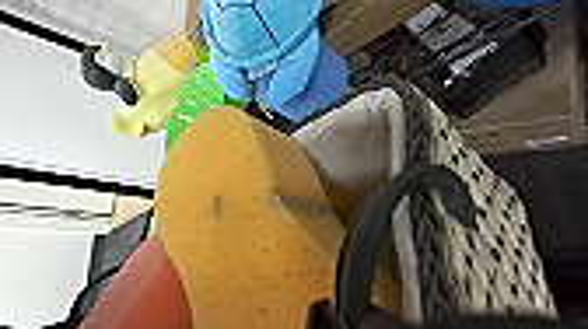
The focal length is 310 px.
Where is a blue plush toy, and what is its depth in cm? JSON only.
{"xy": [271, 50], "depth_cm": 34.5}
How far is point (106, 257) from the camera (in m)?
2.761
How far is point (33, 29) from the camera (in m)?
0.687
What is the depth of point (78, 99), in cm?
104.5
